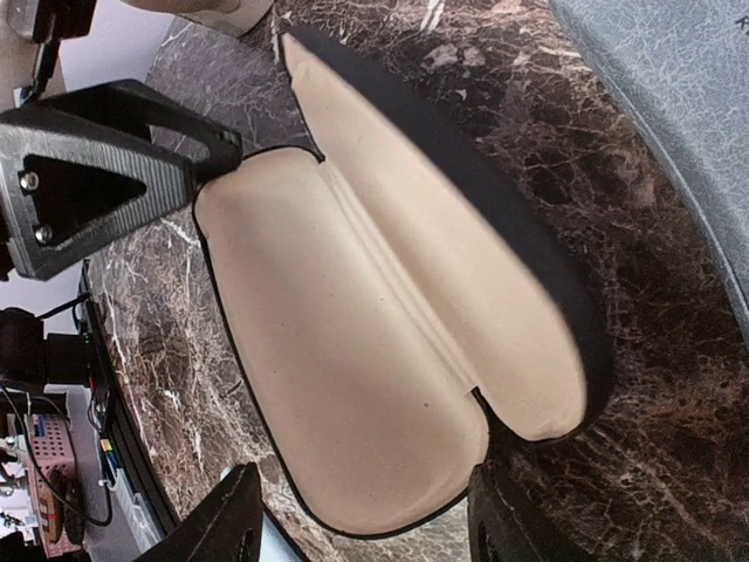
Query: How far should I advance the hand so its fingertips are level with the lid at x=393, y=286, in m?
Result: 0.054
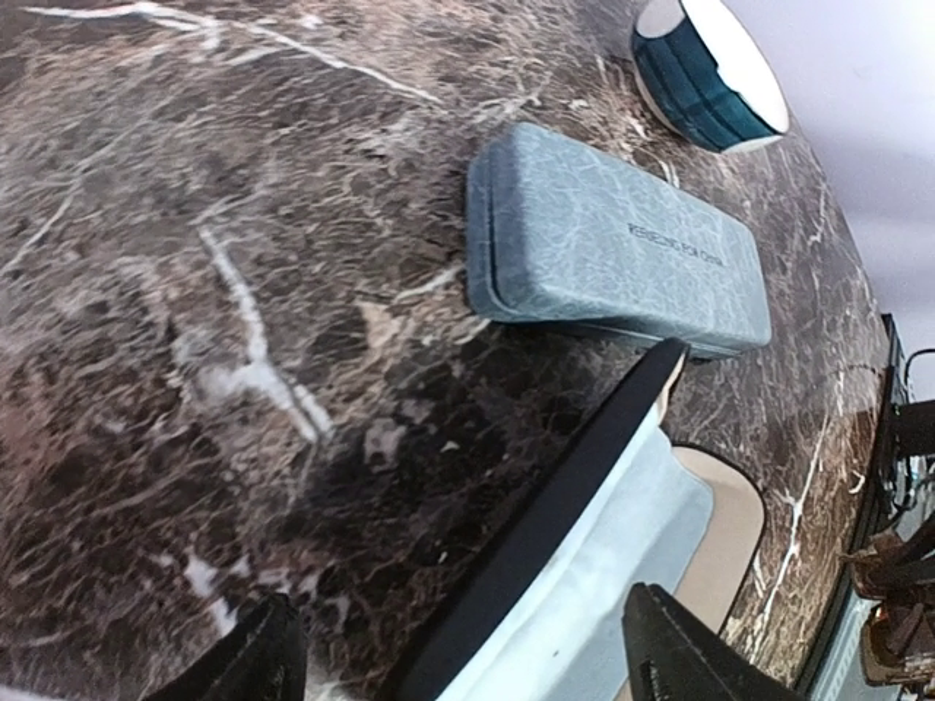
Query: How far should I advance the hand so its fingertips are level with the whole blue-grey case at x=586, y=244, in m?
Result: 0.093
